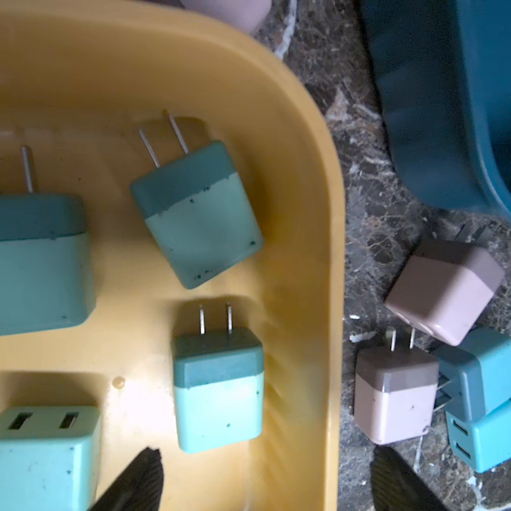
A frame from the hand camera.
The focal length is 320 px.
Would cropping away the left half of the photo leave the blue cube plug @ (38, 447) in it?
no
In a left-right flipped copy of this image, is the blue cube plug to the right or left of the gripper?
right
